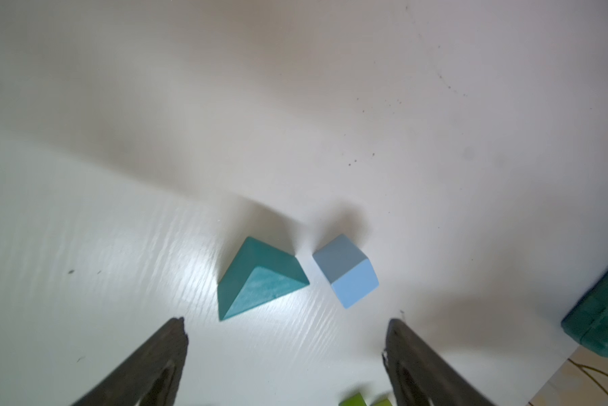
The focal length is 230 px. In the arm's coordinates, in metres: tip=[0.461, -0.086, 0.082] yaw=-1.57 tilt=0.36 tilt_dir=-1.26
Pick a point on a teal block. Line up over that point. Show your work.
Teal block: at (264, 274)
Going straight down, the gripper lands at: (264, 276)
Offset right in the picture ≈ 0.000 m
Offset up in the picture ≈ 0.001 m
Picture right, in the arm's axes = (cos(yaw), sin(yaw)) = (cos(-1.57), sin(-1.57)) = (0.001, -1.000)
Picture up, in the arm's axes = (-sin(yaw), cos(yaw)) = (1.000, 0.001)
Move = offset right × picture right + offset up × picture up = 0.000 × (0.001, -1.000) + 0.001 × (1.000, 0.001) = (0.001, 0.000) m
New position = tip + move = (0.461, -0.086) + (0.001, 0.000) = (0.462, -0.086) m
Length of the move = √(0.001² + 0.000²) = 0.001 m
Already lined up (within 0.02 m)? 0.001 < 0.02, so yes
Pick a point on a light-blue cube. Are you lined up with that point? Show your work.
Light-blue cube: at (344, 263)
Going straight down, the gripper lands at: (264, 276)
Offset right in the picture ≈ 0.055 m
Offset up in the picture ≈ -0.008 m (measured in the arm's xy plane; from this camera angle, the point appears above the landing spot)
Picture right, in the arm's axes = (cos(yaw), sin(yaw)) = (cos(-1.57), sin(-1.57)) = (0.001, -1.000)
Picture up, in the arm's axes = (-sin(yaw), cos(yaw)) = (1.000, 0.001)
Move = offset right × picture right + offset up × picture up = 0.055 × (0.001, -1.000) + (-0.008) × (1.000, 0.001) = (-0.008, -0.055) m
New position = tip + move = (0.461, -0.086) + (-0.008, -0.055) = (0.453, -0.141) m
Length of the move = √((-0.008)² + (-0.055)²) = 0.056 m
Lined up (within 0.02 m)? 0.056 ≥ 0.02, so no
